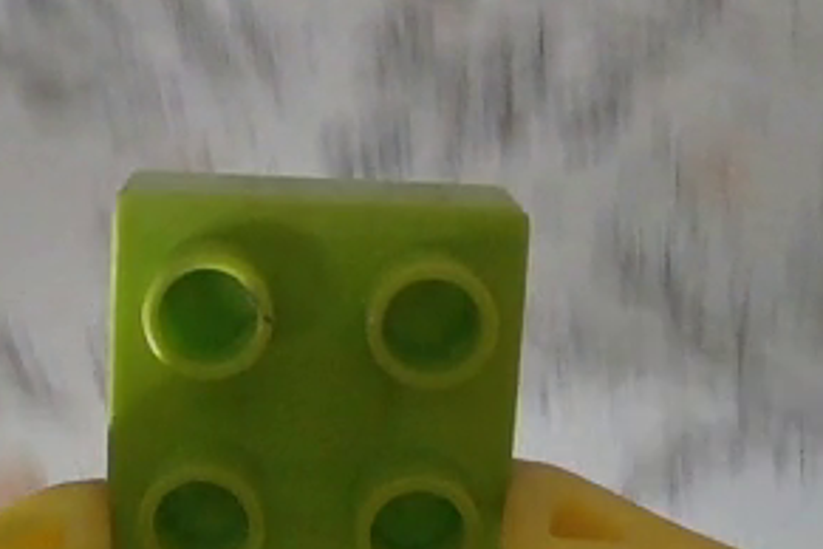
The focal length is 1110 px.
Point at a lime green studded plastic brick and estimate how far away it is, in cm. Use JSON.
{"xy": [315, 335], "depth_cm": 8.3}
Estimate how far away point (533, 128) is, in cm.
20.5
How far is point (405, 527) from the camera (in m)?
0.084
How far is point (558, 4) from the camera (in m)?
0.208
